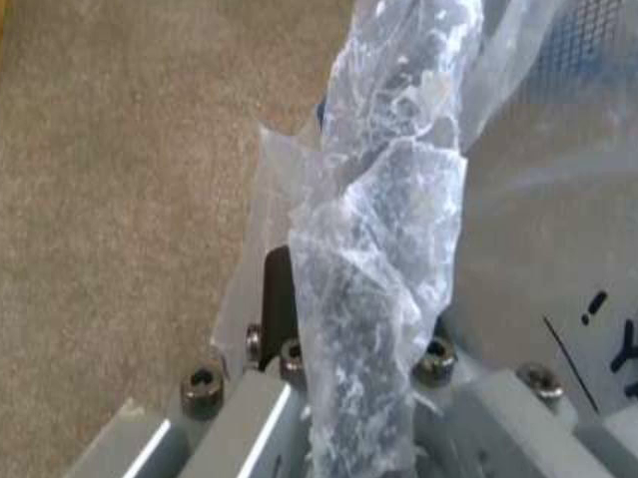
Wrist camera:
- camera-to-point at x=579, y=136 distance: 21.5 cm
- camera range to the point at x=592, y=345: 23.6 cm
- the point at x=608, y=105 range from camera: 20.8 cm
- foreground pick, the point at x=222, y=139 vs the point at x=538, y=316: The point at x=538, y=316
- lens-to-point at x=582, y=38 distance: 19.3 cm
